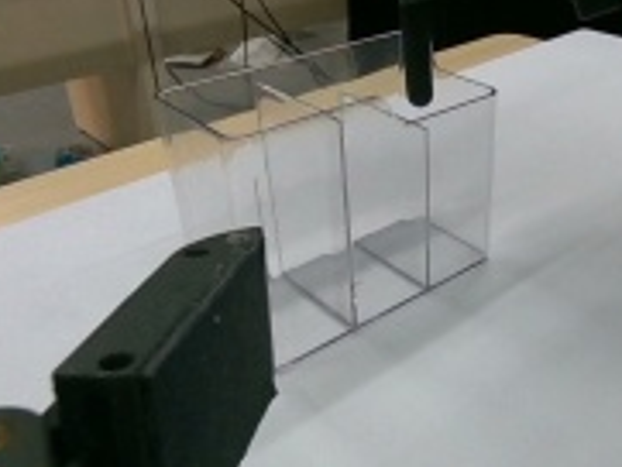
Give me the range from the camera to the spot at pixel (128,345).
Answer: 0.073 m
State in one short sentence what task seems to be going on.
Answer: A gripper seems to be reaching for or handling a clear divided container on a table.
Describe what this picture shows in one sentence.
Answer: A clear, open-topped container with dividers stands on a white-covered table, with black gripper fingers in the foreground and at the top of the view.
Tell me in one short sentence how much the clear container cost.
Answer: I can't tell its price from the photo.
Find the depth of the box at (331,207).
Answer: 0.281 m
